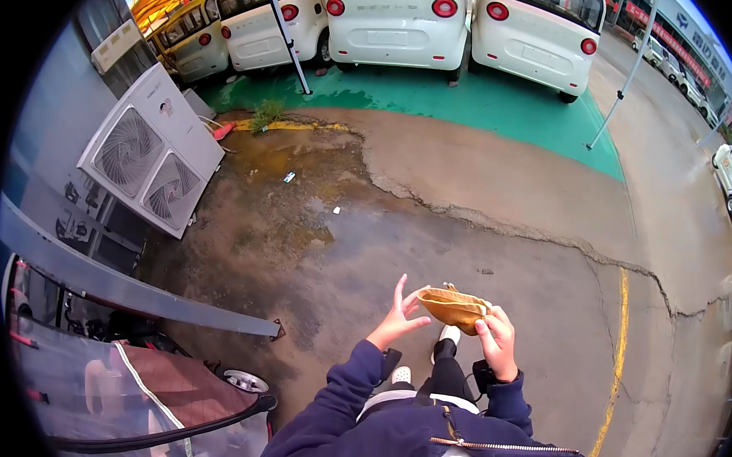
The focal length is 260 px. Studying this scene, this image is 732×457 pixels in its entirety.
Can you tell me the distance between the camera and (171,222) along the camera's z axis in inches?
66.32

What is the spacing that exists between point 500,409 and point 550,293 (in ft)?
4.29

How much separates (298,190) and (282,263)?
546 mm

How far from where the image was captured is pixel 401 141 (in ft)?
6.08

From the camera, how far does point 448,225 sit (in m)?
1.54

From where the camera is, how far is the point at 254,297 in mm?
1508

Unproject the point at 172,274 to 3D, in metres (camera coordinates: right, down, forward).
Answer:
(-1.635, 0.344, 1.652)

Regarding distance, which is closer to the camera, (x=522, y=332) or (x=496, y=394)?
(x=496, y=394)

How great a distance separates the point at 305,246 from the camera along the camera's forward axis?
1639mm

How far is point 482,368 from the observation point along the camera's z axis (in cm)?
37.9

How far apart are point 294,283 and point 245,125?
1.75 m

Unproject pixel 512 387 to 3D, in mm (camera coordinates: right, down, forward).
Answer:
(248, 271, 318)

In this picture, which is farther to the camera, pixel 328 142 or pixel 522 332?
pixel 328 142

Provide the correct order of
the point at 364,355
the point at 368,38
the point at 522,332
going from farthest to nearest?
the point at 368,38 → the point at 522,332 → the point at 364,355

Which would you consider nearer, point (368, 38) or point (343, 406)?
point (343, 406)

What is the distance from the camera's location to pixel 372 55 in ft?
5.92

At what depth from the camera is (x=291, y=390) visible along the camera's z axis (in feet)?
3.95

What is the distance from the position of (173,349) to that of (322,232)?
131.3 cm

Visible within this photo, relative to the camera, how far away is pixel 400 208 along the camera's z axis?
1636mm

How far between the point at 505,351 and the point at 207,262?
1988 mm

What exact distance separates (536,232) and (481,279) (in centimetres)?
53.9

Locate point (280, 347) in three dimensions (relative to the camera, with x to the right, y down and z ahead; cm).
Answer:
(-53.9, 71.8, 138.5)

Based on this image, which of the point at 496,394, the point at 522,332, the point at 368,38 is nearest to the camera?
the point at 496,394
